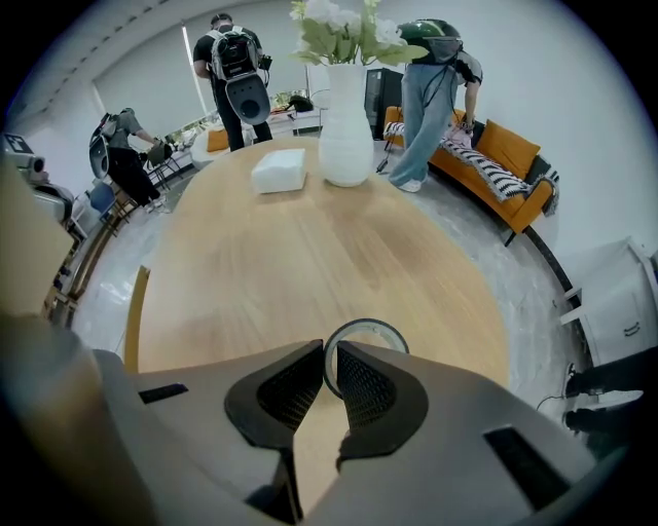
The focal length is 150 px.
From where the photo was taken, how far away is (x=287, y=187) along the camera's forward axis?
0.269m

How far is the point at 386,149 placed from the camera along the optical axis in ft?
5.339

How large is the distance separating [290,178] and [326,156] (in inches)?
2.94

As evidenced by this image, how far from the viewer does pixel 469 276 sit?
164 millimetres

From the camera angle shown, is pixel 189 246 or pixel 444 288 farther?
pixel 189 246

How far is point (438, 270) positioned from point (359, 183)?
206 mm

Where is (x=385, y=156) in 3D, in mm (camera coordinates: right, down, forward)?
(631, -1249, 1504)

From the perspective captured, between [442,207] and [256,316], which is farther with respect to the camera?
[442,207]

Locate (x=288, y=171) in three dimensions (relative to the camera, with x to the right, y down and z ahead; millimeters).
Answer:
(-73, -167, 244)

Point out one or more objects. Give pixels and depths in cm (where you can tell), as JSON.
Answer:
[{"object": "table", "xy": [236, 241], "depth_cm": 21.1}, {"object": "orange sofa", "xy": [510, 148]}, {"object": "ring", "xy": [367, 322]}]

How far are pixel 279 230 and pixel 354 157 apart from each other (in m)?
0.169

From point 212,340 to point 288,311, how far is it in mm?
93

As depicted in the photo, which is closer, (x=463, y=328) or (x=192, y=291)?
(x=463, y=328)

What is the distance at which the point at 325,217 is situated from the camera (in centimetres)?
22.9

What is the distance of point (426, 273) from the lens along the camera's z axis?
170 millimetres

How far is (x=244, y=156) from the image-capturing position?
44.7 cm

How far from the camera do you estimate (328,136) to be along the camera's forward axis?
0.705 feet

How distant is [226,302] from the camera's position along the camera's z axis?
0.159 m
